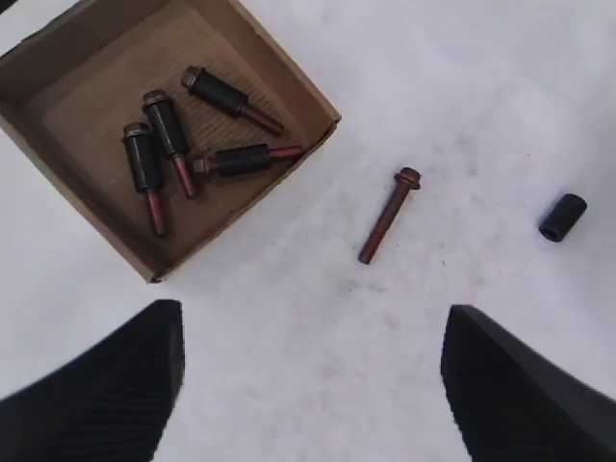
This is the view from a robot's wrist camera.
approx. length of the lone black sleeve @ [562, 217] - 38 millimeters
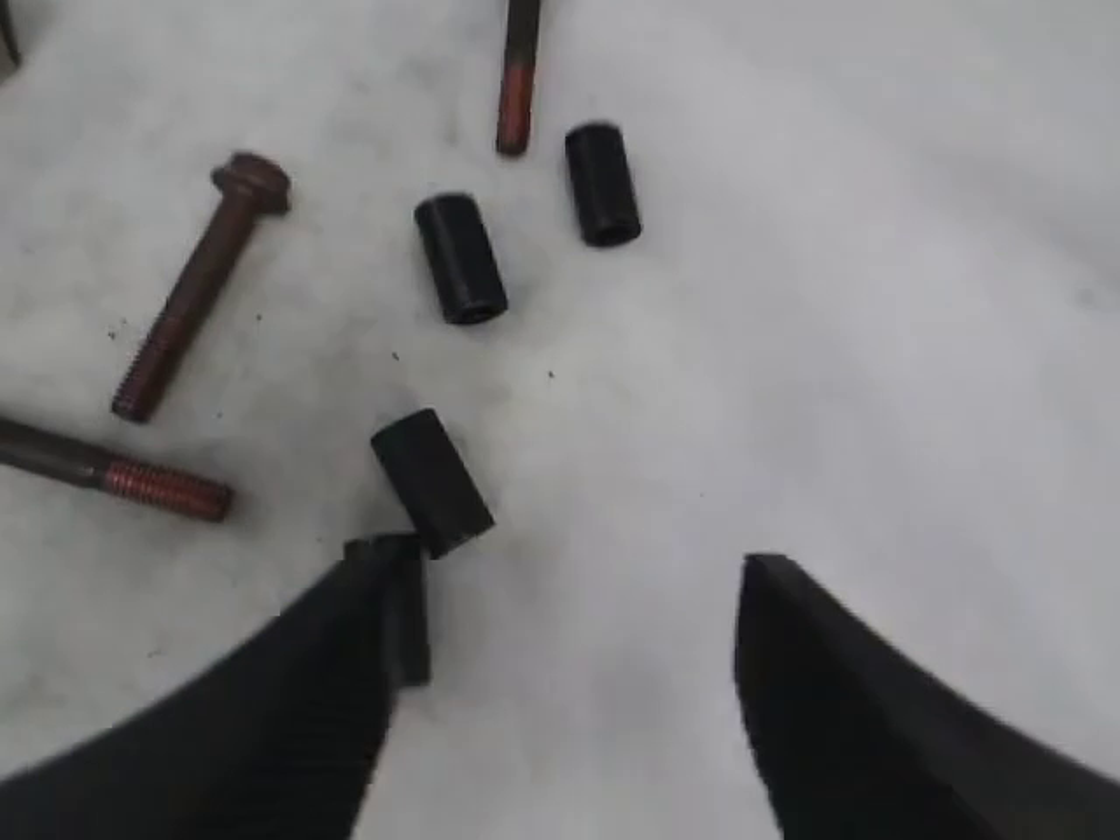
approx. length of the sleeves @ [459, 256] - 35 millimeters
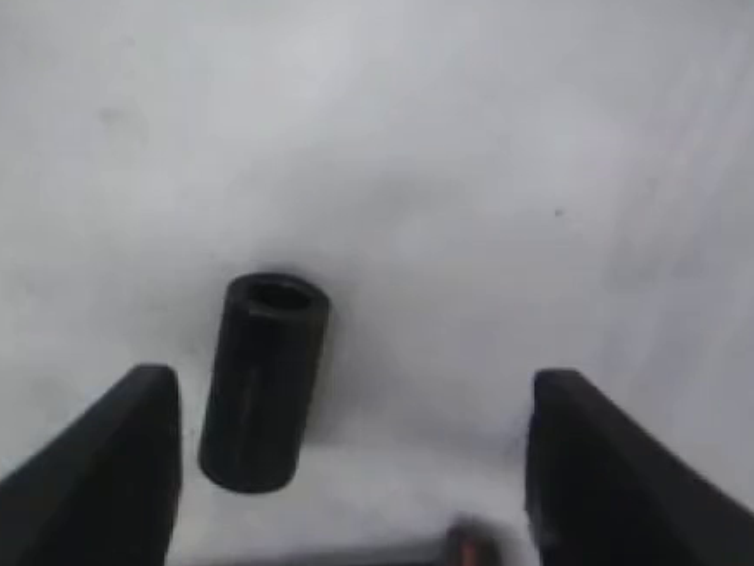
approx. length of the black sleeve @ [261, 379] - 39 millimeters
